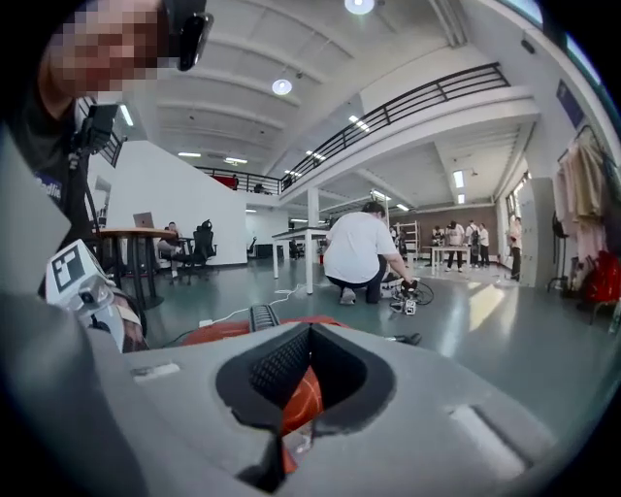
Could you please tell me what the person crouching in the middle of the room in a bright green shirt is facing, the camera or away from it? Away from it, but the shirt is white.
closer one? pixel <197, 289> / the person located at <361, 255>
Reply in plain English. In the comparison between pixel <197, 289> and the person located at <361, 255>, the closer to the camera is the person located at <361, 255>.
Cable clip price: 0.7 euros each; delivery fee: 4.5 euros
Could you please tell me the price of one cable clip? One cable clip costs 0.7 euros.
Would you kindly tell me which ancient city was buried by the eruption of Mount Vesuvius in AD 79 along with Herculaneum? Pompeii was buried along with Herculaneum by the eruption of Mount Vesuvius in AD 79.
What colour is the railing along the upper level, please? The railing along the upper level is black.
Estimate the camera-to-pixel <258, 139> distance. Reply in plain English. Pixel <258, 139> is at a depth of 5.93 metres.
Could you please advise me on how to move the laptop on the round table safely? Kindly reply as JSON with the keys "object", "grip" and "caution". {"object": "laptop", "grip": "close the lid gently and support the base from both sides", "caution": "do not lift it by the screen, and check for attached cables first"}
